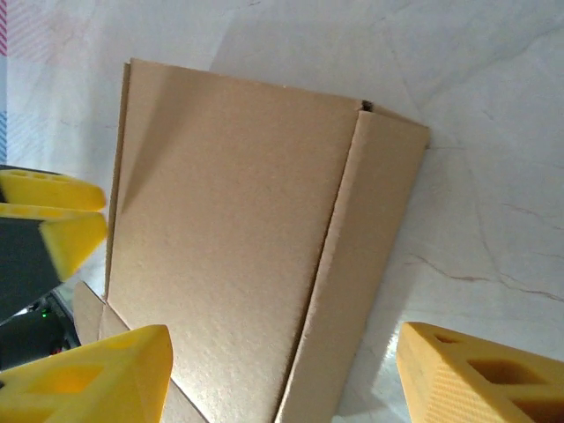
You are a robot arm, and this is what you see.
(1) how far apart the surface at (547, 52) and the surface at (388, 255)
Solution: Roughly 9.0 cm in a straight line.
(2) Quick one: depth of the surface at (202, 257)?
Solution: 15.2 cm from the camera.
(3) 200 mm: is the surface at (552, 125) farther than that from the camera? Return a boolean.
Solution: False
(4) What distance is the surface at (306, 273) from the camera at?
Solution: It's roughly 11.8 cm from the lens.
